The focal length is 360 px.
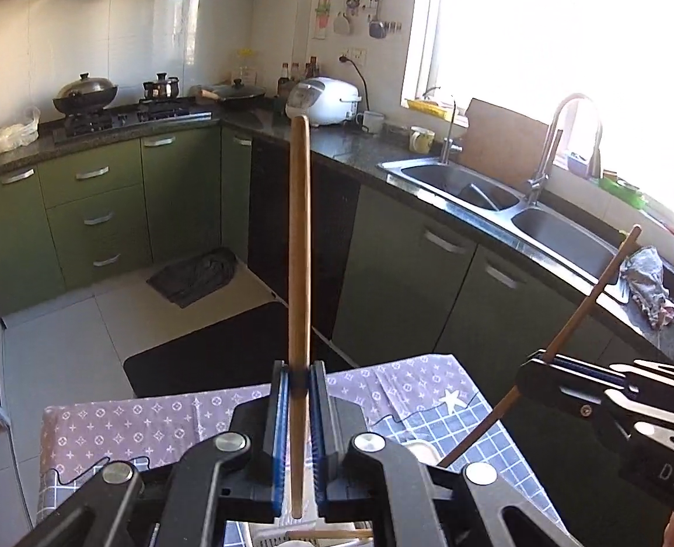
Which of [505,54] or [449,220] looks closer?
[449,220]

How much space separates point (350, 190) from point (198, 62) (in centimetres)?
143.5

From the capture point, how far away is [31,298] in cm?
122.9

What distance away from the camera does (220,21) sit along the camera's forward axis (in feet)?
5.47

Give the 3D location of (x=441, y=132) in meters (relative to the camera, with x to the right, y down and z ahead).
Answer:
(0.443, -0.581, 1.369)

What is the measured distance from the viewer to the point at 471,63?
124.4cm

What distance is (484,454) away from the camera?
1.323ft

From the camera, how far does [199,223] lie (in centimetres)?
174.7

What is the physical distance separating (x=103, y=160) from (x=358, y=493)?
62.33 inches

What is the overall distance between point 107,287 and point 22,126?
0.93 m

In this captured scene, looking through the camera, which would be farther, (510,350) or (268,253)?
(268,253)

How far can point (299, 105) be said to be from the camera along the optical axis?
4.703 ft

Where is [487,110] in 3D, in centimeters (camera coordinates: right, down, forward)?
(59.2, -62.3, 119.6)

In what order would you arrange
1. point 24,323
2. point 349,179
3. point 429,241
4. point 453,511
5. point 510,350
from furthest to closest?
point 24,323, point 349,179, point 429,241, point 510,350, point 453,511

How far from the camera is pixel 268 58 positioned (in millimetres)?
1795

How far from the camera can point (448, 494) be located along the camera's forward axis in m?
0.07

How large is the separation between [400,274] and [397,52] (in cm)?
103.9

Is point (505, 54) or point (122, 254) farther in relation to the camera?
point (122, 254)

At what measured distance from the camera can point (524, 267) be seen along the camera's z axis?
73.8 cm

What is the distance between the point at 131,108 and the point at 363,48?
1168 mm

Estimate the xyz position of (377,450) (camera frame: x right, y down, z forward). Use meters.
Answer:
(0.010, 0.041, 0.077)

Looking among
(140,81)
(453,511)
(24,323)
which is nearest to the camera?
(453,511)

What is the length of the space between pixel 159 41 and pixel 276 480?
7.101 ft
